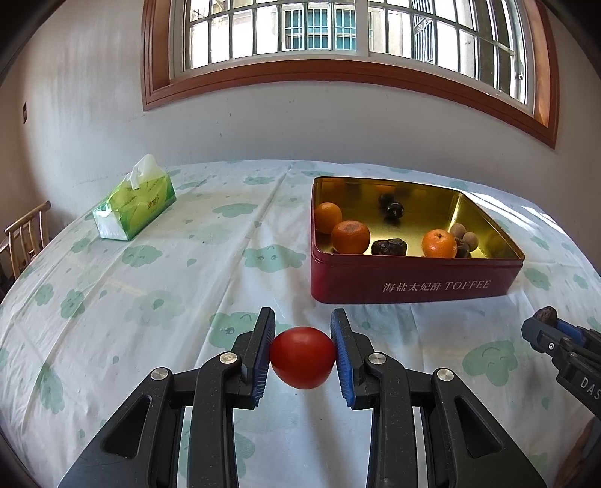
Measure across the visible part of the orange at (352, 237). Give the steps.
Actual span ~ 4.0 cm
Endpoints: (331, 237), (370, 237)
Apparent span = 370 - 331 = 39 px
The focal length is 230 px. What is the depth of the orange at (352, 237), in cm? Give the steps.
Depth = focal length * actual span / apparent span = 230 * 4.0 / 39 = 23.6 cm
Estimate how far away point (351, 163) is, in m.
0.634
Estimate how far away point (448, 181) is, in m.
0.461
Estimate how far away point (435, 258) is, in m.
0.160
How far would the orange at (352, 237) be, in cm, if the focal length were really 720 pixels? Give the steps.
Depth = focal length * actual span / apparent span = 720 * 4.0 / 39 = 73.8 cm
